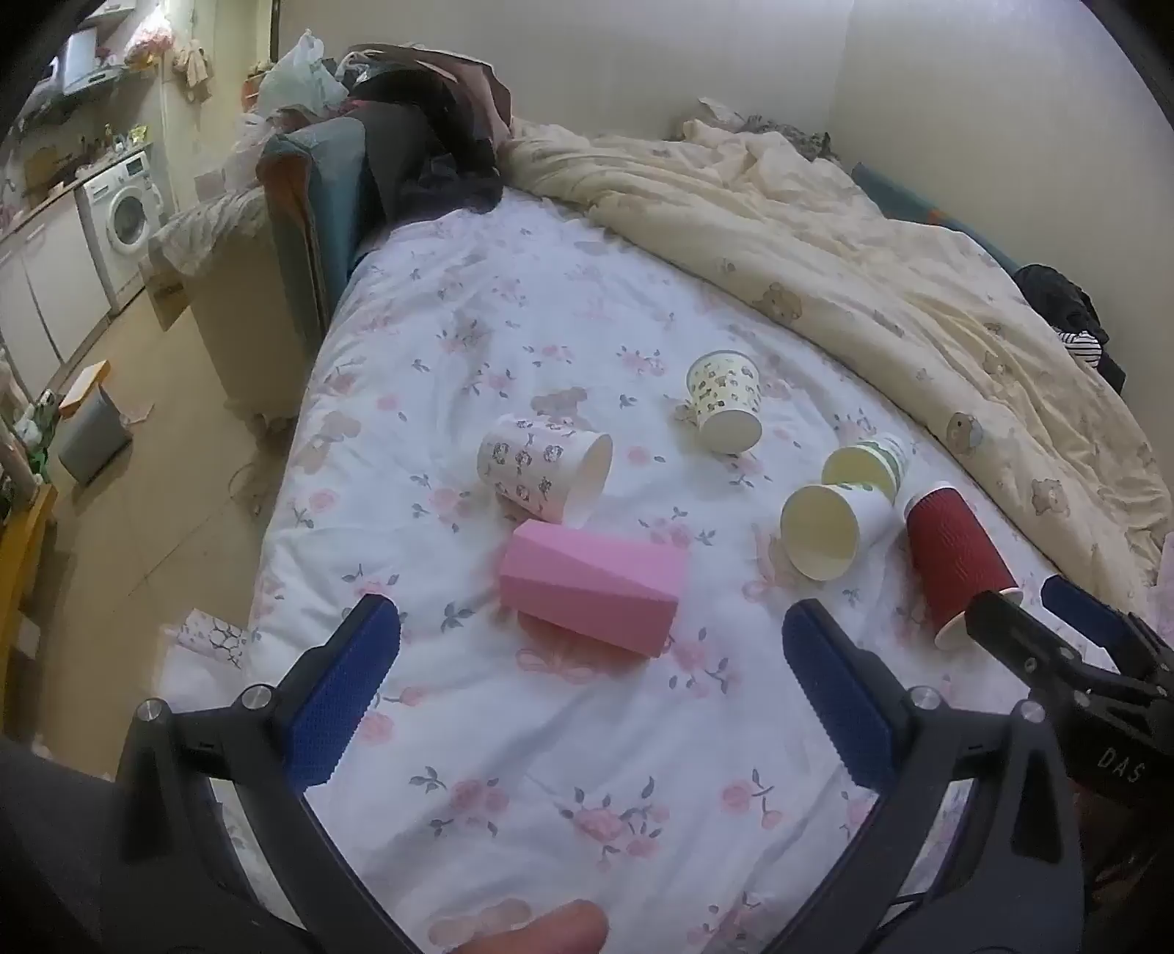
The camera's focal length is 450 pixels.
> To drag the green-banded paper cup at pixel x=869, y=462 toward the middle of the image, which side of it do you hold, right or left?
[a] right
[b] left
b
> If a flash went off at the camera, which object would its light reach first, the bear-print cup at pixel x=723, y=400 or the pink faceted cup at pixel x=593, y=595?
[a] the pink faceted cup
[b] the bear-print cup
a
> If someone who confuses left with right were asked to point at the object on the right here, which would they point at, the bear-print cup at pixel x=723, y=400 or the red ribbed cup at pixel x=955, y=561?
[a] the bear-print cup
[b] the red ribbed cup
a
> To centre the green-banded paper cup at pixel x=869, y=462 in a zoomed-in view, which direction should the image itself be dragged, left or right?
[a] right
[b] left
b
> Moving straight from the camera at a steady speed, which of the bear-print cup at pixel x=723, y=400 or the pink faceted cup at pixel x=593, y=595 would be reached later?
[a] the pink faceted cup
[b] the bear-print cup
b
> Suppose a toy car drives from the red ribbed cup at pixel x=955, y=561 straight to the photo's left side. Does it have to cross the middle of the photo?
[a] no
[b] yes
b
